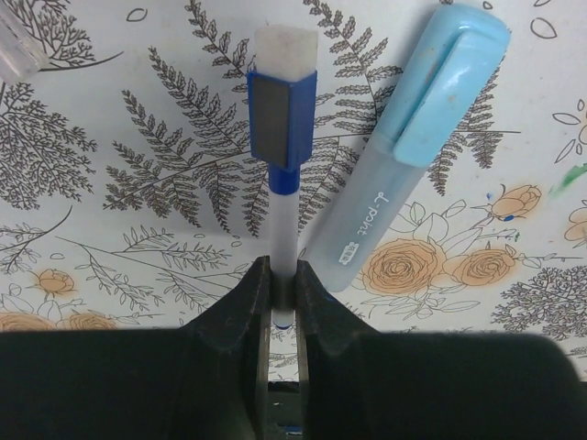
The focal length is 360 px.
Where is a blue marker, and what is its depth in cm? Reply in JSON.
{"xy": [461, 48], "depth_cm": 9.7}
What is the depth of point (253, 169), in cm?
14.0
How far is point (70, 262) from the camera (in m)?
0.173
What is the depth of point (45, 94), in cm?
12.1
